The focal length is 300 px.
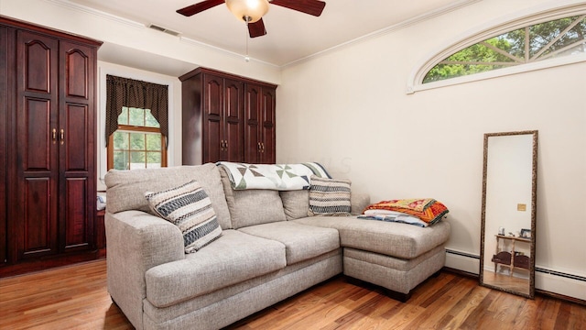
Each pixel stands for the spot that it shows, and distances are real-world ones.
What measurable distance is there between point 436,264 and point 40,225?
3671mm

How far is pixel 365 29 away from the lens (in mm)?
3412

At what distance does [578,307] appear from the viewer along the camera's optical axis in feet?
7.05

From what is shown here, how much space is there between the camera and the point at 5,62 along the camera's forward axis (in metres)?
2.63

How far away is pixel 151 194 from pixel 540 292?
301 centimetres

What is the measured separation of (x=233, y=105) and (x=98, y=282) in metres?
2.71

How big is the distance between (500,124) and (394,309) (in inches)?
72.0

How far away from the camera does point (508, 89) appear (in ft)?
8.34

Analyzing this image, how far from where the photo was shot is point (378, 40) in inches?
136

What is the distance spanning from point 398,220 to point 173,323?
189cm

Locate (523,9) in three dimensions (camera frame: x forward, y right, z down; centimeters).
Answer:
(247, 192, -129)

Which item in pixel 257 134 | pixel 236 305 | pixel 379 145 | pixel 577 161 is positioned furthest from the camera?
pixel 257 134

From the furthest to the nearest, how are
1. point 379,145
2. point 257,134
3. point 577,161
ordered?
point 257,134
point 379,145
point 577,161

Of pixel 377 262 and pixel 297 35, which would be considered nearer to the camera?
pixel 377 262

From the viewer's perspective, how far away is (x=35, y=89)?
109 inches

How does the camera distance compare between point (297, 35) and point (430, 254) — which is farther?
point (297, 35)

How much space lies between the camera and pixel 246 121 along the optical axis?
448 centimetres

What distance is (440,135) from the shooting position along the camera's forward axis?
2941 millimetres

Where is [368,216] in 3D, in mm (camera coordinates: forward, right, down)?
(2820, 719, 493)

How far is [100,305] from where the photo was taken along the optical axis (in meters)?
2.09

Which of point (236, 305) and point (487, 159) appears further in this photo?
point (487, 159)

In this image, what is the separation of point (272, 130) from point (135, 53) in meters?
2.15

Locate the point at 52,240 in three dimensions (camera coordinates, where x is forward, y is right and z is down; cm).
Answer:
(288, -234, 73)
